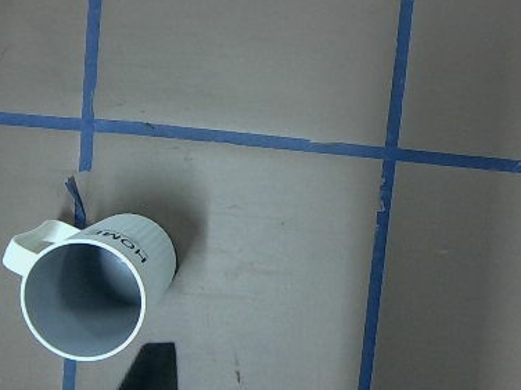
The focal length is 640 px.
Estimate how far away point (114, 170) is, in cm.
51.3
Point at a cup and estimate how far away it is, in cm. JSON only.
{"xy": [90, 280], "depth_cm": 51.0}
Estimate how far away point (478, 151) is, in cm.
50.4
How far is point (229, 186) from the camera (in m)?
0.511
